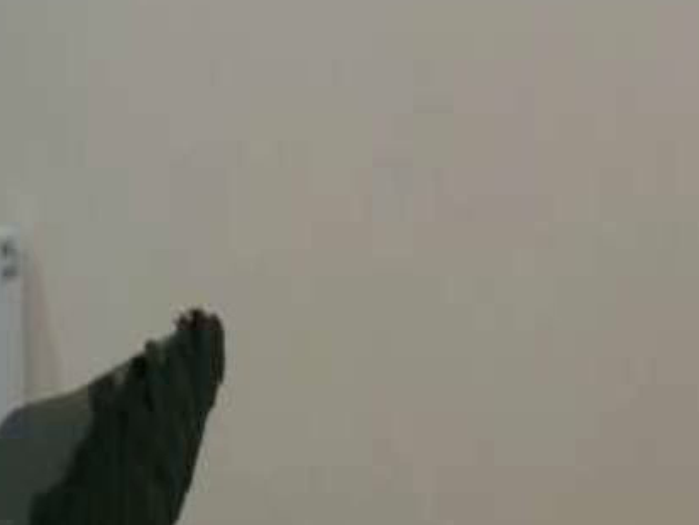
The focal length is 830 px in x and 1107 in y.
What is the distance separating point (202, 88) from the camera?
3.083 feet

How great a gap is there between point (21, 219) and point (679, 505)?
2.637 ft

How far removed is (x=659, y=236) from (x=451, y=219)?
8.08 inches

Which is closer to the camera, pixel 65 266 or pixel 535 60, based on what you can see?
pixel 535 60

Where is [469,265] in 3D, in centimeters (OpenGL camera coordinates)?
(12.2, -0.2, -82.1)

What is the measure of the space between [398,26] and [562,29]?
16.4 centimetres

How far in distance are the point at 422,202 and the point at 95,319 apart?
43.4 centimetres

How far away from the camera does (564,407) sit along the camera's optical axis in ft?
2.597

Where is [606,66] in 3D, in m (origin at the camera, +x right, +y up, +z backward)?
(0.236, 0.135, -0.739)

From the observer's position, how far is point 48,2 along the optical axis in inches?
40.13

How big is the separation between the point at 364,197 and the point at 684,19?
1.115ft

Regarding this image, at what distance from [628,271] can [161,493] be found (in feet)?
2.285

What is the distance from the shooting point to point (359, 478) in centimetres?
90.7

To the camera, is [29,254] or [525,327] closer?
[525,327]

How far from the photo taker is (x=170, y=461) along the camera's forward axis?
0.118m

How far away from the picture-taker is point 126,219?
1.006 meters

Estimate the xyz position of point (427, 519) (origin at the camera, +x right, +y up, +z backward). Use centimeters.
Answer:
(8.4, -20.6, -87.5)

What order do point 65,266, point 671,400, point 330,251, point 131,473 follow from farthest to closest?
point 65,266 > point 330,251 > point 671,400 > point 131,473

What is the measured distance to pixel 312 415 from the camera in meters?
0.924

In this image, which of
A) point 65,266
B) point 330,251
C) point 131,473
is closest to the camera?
point 131,473

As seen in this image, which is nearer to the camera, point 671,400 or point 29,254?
point 671,400

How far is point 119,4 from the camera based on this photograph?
3.202 ft

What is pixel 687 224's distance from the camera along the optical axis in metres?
0.719
